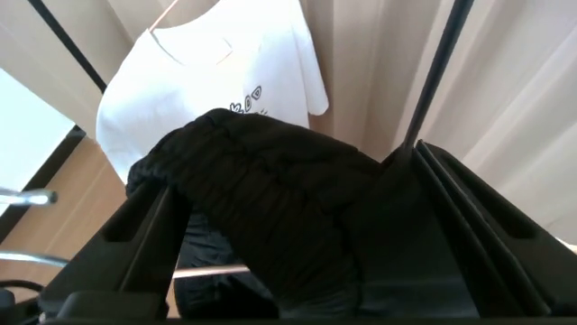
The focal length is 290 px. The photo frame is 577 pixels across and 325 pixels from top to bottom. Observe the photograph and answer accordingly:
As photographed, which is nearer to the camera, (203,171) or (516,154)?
(203,171)

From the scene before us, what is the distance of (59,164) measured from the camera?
177.3cm

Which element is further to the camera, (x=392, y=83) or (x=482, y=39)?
(x=392, y=83)

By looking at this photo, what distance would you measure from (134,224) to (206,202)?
0.025 m

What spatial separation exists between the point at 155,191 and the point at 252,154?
0.137 feet

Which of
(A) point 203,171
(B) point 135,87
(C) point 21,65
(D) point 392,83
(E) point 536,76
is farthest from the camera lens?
(C) point 21,65

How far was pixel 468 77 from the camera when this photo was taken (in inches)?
28.73

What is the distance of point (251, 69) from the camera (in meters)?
0.592

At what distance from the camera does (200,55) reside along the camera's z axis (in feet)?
1.589

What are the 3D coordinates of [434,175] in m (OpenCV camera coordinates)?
(0.063, 0.005, 0.124)

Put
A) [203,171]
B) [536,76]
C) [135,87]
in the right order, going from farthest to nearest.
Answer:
[536,76] → [135,87] → [203,171]

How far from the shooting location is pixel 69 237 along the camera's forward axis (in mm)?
1488

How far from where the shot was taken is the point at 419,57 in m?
0.647

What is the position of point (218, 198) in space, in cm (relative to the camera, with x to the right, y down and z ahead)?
(-2.6, 1.3, 11.2)

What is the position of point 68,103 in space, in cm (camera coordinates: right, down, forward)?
(-95.8, -27.0, 126.3)

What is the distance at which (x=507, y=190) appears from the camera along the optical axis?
1.038 meters

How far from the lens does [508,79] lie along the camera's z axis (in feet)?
2.158

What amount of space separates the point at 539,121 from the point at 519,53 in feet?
0.813

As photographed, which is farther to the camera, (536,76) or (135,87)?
(536,76)

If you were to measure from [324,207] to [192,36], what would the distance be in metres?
0.431

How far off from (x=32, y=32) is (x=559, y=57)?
1.428 meters

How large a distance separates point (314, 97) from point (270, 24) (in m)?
0.249

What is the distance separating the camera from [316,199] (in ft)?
0.407
